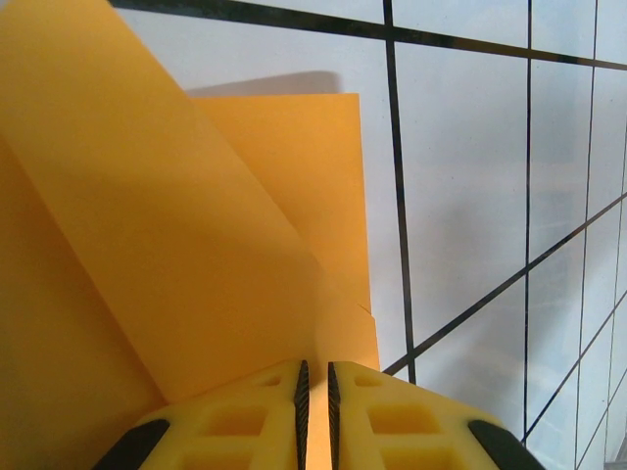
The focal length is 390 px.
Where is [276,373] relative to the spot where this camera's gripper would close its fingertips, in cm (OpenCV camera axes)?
(-0.9, -0.5, -1.2)

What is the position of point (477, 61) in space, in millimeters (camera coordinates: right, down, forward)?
(60, -64, 140)

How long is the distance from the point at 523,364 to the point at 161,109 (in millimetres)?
214

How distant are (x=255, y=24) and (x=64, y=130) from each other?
0.044m

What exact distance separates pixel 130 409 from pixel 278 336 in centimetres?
3.2

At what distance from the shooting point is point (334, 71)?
0.311ft

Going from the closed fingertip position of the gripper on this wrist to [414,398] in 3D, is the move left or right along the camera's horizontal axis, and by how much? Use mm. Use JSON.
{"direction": "right", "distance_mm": 18}

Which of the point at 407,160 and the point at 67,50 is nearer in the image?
the point at 67,50

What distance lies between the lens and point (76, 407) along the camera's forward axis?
0.204ft

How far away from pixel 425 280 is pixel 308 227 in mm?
59

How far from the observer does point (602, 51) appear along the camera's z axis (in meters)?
0.240

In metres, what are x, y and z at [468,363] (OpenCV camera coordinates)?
(0.065, 0.052, 0.160)

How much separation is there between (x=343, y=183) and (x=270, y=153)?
0.023m

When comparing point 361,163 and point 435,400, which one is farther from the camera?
point 361,163

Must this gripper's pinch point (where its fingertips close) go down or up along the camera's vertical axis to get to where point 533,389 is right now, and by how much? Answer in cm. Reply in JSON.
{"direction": "down", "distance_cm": 5.2}

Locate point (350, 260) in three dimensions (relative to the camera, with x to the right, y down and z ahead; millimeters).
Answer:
(10, 6, 103)

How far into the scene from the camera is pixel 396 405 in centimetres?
7.1

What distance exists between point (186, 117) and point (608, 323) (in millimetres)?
395

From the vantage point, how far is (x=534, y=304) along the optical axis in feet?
0.669

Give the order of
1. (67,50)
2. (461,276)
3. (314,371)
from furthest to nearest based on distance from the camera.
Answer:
1. (461,276)
2. (314,371)
3. (67,50)

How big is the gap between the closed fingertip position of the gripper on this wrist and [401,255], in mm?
47

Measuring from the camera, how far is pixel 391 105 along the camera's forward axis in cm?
11.0

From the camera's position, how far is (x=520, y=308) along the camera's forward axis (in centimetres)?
19.2

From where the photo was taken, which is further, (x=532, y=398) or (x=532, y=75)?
(x=532, y=398)

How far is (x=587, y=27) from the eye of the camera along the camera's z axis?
0.216 meters

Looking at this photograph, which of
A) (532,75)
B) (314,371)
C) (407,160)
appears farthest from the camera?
(532,75)

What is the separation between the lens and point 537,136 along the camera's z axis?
184 mm
